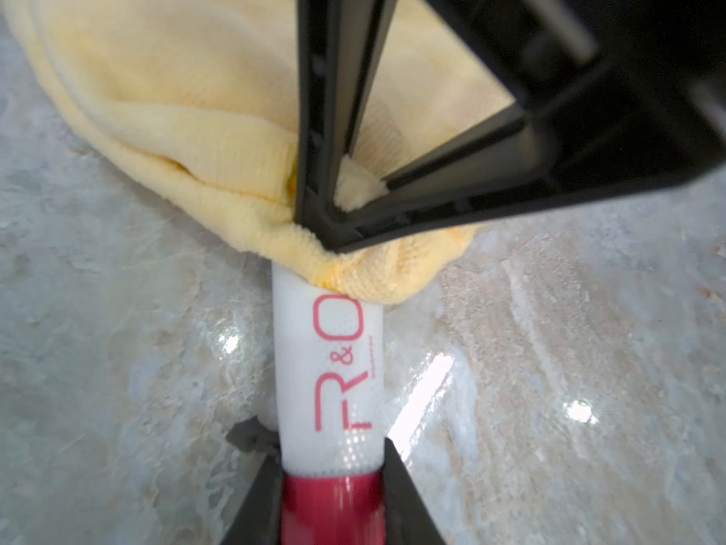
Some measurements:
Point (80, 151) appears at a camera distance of 0.101 metres.
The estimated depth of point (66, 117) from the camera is 0.092 metres.
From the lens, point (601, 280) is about 0.155 metres away.
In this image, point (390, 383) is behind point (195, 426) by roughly 0.021 metres.
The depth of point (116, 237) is 0.098 metres.
